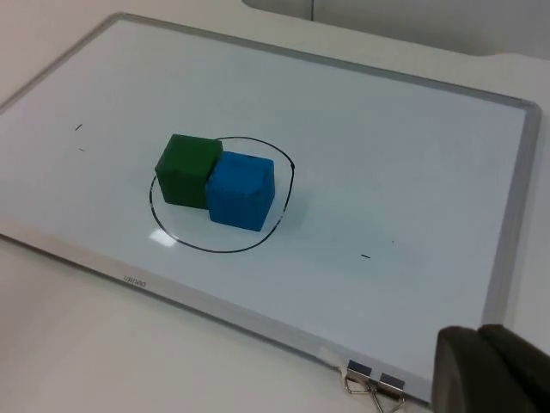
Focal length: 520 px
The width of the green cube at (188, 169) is 5.0 centimeters.
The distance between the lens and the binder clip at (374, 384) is 38.8 centimeters.
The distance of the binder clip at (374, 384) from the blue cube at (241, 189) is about 19.1 centimeters.
